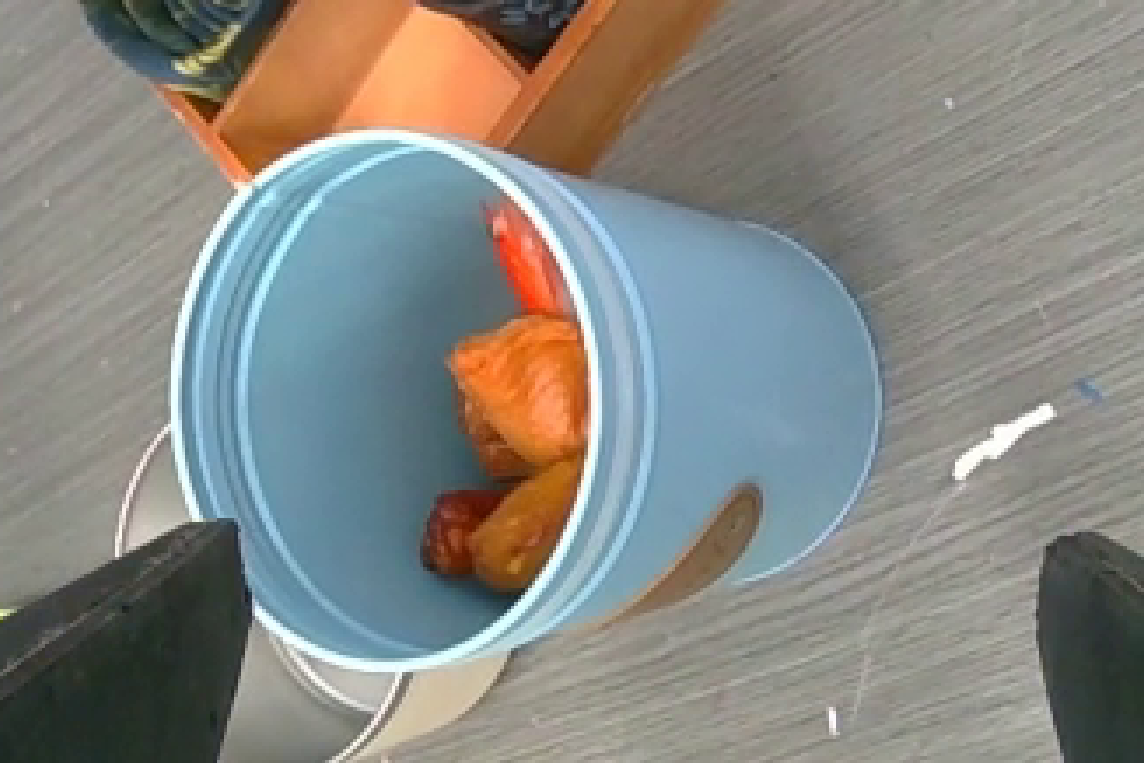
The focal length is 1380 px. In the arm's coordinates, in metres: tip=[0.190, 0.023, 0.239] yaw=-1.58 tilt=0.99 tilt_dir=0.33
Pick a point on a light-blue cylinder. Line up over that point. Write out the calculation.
Light-blue cylinder: at (344, 271)
Where the gripper would land: (1060, 490)
Offset right in the picture ≈ -0.131 m
Offset up in the picture ≈ 0.051 m
Picture right, in the arm's axes = (cos(yaw), sin(yaw)) = (cos(-1.58), sin(-1.58)) = (-0.009, -1.000)
Picture up, in the arm's axes = (-sin(yaw), cos(yaw)) = (1.000, -0.009)
Move = offset right · picture right + offset up · picture up = -0.131 · (-0.009, -1.000) + 0.051 · (1.000, -0.009) = (0.052, 0.131) m
New position = tip + move = (0.190, 0.023) + (0.052, 0.131) = (0.242, 0.154) m
Length of the move = √(0.052² + 0.131²) = 0.141 m
Lined up before the move (within 0.02 m)? 0.141 ≥ 0.02, so no
